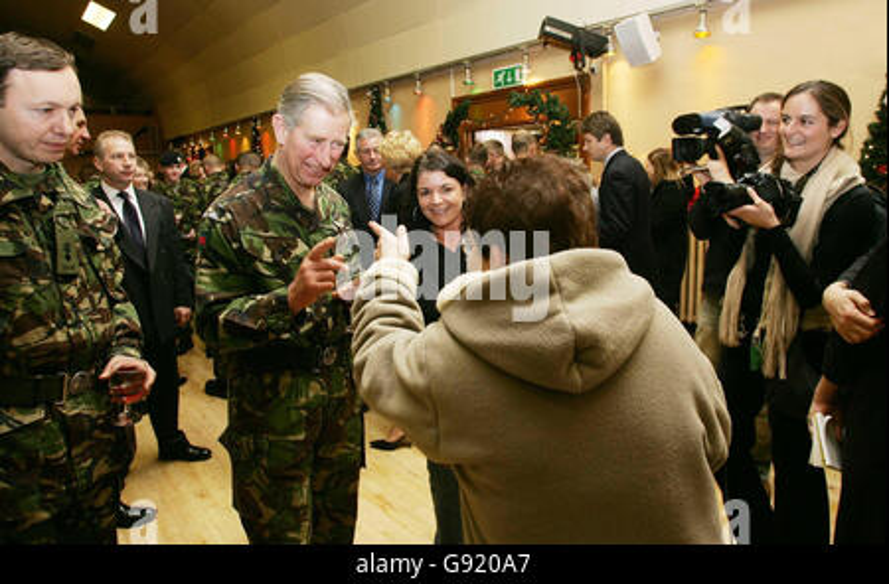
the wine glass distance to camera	1.8 m
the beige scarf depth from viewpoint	2.1 m
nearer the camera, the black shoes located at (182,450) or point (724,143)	Point (724,143)
